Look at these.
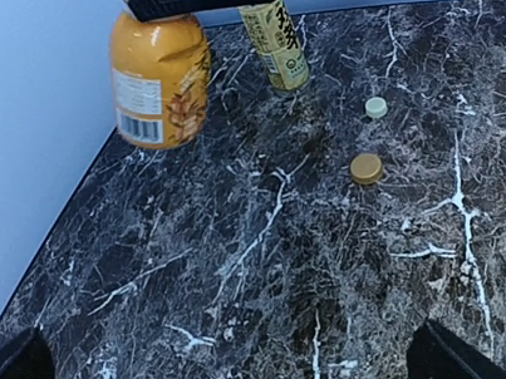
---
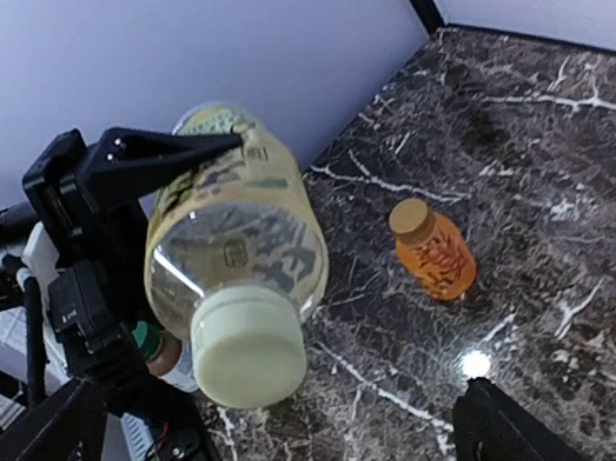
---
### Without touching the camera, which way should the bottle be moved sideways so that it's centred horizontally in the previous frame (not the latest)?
right

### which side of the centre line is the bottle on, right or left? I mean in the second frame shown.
right

